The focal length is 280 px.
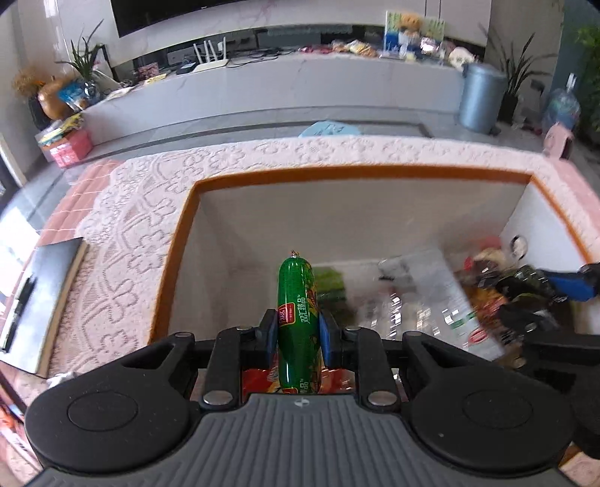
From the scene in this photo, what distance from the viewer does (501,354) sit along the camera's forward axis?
6.23 inches

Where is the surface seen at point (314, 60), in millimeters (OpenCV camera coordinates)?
(73, -1019, 1243)

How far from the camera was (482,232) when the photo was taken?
0.785 ft

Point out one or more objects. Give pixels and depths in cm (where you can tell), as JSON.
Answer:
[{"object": "lace cloth", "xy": [127, 232]}, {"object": "green sausage", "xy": [298, 322], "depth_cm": 13.8}, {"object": "notebook", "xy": [41, 300]}, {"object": "box", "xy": [359, 173], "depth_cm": 19.6}]

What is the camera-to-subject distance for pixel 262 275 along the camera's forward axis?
0.903 feet

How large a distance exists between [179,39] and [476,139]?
185.4 centimetres

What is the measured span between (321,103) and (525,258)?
4.965ft

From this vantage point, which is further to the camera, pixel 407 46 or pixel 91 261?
pixel 407 46

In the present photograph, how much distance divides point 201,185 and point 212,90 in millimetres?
1509

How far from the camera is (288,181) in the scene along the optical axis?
0.201 meters

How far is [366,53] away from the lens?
1259mm

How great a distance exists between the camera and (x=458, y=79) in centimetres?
121.4

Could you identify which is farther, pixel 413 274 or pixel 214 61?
pixel 214 61

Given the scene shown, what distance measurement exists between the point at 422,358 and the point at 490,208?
210mm

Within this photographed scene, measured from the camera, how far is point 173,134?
141.2 cm

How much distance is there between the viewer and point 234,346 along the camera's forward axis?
0.089m

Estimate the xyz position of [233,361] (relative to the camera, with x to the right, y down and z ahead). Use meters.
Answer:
(-0.020, 0.033, 0.080)

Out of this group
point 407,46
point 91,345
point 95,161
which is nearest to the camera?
point 91,345
